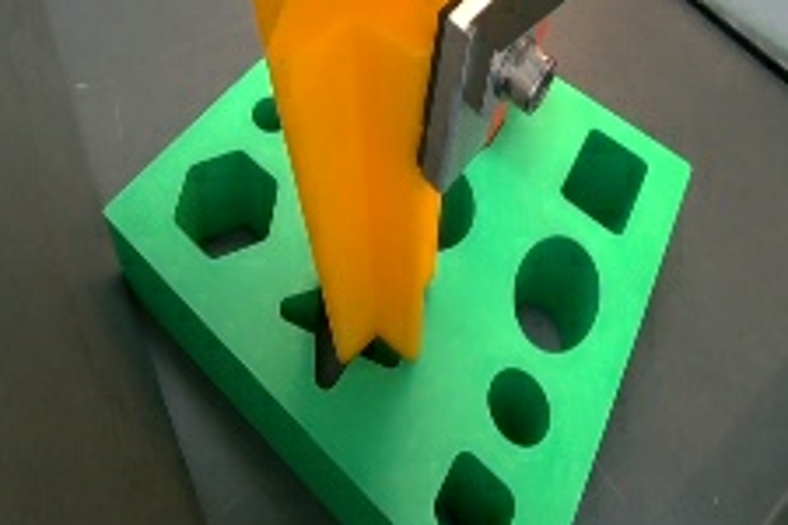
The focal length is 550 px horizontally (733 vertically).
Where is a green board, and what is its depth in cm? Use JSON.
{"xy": [464, 470], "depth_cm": 23.4}
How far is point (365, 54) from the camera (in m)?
0.120
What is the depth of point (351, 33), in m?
0.119
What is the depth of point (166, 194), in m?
0.279
